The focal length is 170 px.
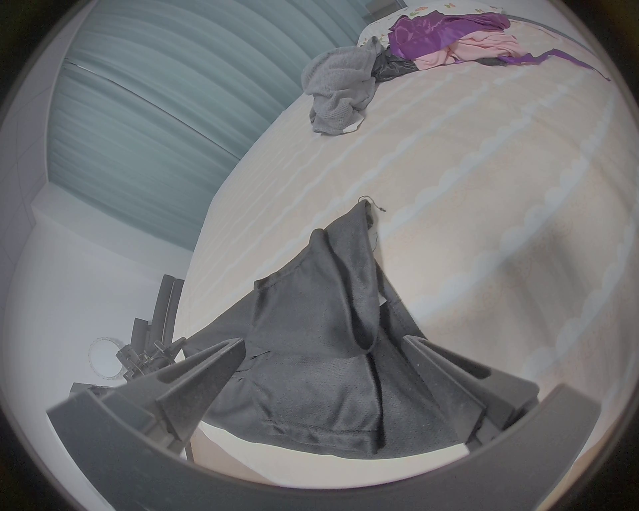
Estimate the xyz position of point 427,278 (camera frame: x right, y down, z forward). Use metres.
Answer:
(0.080, 0.017, 0.115)

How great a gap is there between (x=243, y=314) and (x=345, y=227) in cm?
19.5

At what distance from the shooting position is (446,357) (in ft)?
0.197

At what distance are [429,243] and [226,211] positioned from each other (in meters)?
0.717

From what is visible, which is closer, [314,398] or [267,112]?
[314,398]

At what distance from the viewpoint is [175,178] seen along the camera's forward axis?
129.4cm

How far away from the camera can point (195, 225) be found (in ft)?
6.012

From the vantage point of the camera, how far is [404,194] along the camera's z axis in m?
0.151

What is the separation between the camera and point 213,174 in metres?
1.380

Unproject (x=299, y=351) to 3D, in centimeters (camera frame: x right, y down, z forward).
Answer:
(-1.8, 8.4, 14.0)

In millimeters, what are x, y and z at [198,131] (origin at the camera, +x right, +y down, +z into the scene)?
(-989, -1011, 1032)

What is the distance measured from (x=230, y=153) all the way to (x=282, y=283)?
1.592 m

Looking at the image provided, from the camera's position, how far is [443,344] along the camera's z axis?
9.2cm

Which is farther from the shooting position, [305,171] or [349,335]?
[305,171]

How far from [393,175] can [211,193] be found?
190.3 centimetres

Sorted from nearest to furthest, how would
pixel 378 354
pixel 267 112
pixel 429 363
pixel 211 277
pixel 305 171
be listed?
1. pixel 429 363
2. pixel 378 354
3. pixel 305 171
4. pixel 211 277
5. pixel 267 112

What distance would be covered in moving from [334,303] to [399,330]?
0.052m

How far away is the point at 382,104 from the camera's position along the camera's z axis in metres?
0.230

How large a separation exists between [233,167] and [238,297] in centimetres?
154.8

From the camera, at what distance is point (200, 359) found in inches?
2.33

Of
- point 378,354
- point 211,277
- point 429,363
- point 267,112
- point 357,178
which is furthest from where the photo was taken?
point 267,112

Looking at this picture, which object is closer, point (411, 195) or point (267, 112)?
point (411, 195)

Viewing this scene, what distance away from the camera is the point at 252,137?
1206mm
